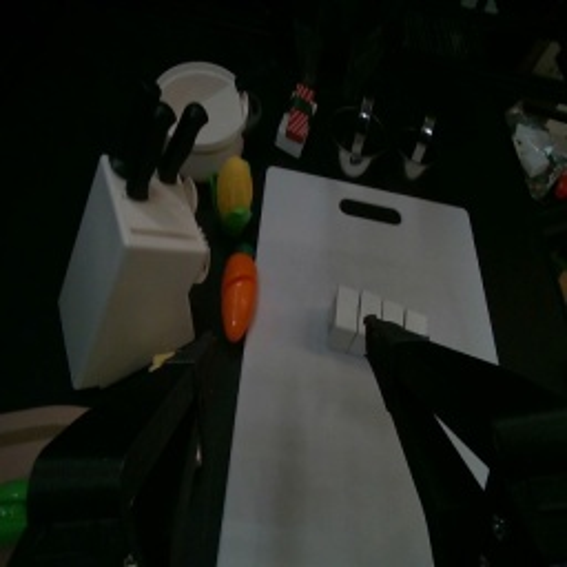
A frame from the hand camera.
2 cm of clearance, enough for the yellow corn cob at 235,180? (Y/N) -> N
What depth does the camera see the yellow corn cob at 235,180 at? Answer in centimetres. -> 35.7 cm
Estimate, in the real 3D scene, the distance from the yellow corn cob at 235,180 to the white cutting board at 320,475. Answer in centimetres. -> 22.7 cm
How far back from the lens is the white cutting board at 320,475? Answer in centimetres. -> 30.0 cm
